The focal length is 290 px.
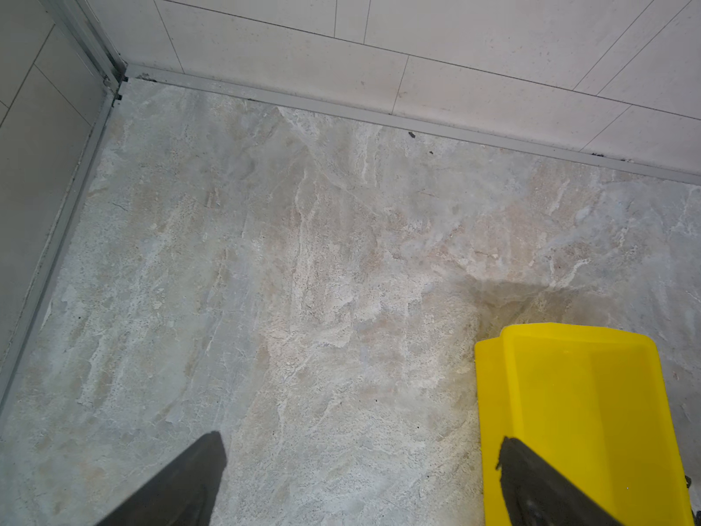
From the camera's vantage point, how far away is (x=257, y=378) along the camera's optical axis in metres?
0.309

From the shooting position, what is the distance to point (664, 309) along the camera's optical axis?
0.397 m

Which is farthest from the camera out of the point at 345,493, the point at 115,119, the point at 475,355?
the point at 115,119

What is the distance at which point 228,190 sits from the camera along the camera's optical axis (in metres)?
0.368

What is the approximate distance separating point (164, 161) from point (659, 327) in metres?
0.683

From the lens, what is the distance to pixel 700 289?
1.359 feet

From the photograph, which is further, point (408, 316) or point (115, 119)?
point (115, 119)

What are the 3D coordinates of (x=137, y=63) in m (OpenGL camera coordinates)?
(-0.286, 0.251, -0.422)

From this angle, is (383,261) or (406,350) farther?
(383,261)

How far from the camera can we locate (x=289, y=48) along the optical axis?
382 mm

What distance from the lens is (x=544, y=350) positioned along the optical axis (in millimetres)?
354

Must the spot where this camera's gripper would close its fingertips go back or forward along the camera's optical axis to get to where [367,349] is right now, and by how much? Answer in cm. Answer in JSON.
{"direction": "forward", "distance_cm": 23.9}

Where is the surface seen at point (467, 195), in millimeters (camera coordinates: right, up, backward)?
(165, 88, -409)

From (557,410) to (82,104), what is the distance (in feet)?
2.252

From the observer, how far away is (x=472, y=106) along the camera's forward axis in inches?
16.62

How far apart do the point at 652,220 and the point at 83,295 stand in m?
0.761

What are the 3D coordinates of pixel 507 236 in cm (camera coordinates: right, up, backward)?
(21.6, 3.3, -39.7)

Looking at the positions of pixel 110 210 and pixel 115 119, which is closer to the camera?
pixel 110 210

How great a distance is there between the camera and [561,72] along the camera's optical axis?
37.0 centimetres

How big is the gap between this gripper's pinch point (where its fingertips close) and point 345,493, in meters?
0.254

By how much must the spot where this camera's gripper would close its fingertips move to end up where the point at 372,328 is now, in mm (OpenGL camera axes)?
(22, -18, -246)

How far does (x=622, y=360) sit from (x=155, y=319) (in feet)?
1.694

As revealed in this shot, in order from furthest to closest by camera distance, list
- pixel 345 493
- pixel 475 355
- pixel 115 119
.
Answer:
pixel 115 119, pixel 475 355, pixel 345 493

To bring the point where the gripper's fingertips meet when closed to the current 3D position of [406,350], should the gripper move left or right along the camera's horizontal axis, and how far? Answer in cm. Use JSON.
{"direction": "right", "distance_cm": 6.1}

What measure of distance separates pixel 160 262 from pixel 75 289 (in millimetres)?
81

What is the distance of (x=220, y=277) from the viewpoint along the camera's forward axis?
335 mm

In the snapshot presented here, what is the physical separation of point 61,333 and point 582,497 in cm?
41.4
